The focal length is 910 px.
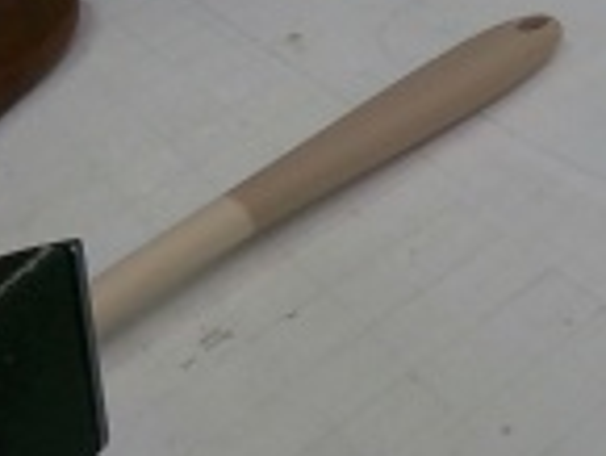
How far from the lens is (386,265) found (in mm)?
251

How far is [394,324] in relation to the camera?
0.772 ft

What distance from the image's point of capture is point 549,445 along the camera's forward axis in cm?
19.8

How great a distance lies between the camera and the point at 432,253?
0.250m

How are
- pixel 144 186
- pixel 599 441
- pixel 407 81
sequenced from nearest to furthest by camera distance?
pixel 599 441, pixel 407 81, pixel 144 186

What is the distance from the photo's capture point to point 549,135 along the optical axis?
0.274 metres

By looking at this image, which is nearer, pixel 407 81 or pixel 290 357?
pixel 290 357

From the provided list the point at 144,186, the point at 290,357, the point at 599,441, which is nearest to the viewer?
the point at 599,441

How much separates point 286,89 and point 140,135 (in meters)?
0.053

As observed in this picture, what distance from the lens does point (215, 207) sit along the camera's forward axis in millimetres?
259

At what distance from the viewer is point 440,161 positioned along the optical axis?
10.93 inches

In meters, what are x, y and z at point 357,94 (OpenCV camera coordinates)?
(0.020, -0.046, 0.314)

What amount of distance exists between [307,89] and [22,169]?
0.332 feet

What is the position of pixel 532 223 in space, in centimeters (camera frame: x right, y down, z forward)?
(6.5, -0.1, 24.9)

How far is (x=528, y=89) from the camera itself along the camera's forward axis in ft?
0.960

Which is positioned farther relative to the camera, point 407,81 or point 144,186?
point 144,186

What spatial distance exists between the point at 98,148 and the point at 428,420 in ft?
0.551

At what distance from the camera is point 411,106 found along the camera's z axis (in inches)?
10.85

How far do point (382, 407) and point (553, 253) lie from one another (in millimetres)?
64

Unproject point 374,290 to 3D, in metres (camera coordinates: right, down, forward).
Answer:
(0.020, 0.017, 0.245)

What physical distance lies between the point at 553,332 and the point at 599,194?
5.2cm

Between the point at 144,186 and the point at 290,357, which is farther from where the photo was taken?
the point at 144,186
